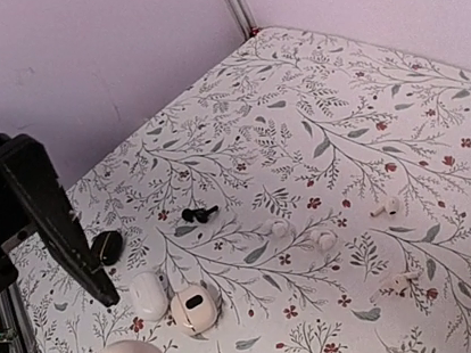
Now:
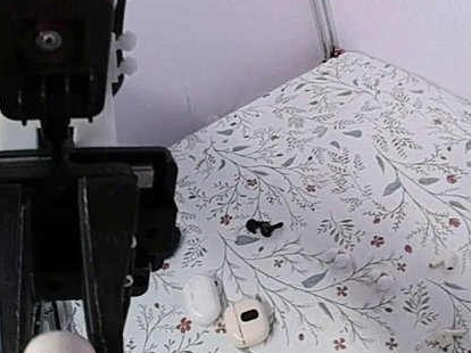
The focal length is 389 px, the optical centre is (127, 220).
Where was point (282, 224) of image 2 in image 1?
[217, 207]
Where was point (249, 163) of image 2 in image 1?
[180, 156]
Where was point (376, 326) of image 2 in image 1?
[325, 286]
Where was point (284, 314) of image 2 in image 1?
[231, 294]
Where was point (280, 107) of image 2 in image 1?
[204, 96]
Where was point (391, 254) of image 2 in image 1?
[330, 212]
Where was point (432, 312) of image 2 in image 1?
[382, 260]
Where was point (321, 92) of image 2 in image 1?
[242, 73]
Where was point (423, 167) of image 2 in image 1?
[351, 121]
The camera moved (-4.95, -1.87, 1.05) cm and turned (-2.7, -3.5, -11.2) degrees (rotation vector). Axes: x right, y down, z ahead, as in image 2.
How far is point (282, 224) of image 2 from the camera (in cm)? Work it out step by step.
In image 1: (217, 207)
Lens distortion: too large to triangulate
Estimated depth: about 46.6 cm
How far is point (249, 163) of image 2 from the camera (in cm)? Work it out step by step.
In image 1: (180, 156)
Lens distortion: too large to triangulate
Estimated depth: about 57.7 cm
